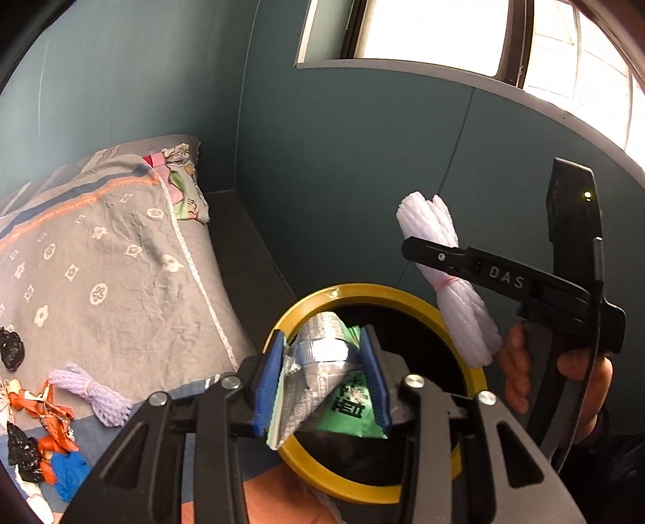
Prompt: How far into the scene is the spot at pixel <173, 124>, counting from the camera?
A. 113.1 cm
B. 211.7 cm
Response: A. 113.1 cm

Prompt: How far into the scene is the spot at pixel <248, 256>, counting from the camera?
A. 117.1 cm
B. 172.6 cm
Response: A. 117.1 cm

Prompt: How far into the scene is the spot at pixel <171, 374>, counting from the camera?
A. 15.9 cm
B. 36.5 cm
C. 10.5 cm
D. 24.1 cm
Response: D. 24.1 cm

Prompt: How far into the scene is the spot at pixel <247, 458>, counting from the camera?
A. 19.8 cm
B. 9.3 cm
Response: A. 19.8 cm

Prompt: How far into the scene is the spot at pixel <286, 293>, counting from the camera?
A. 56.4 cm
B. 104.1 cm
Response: B. 104.1 cm

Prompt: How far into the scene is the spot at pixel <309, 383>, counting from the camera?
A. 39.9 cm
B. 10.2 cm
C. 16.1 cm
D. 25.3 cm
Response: B. 10.2 cm

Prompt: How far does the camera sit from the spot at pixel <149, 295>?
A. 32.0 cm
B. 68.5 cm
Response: A. 32.0 cm

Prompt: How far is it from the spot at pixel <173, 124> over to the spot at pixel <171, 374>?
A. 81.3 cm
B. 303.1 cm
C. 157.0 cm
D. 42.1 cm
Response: C. 157.0 cm

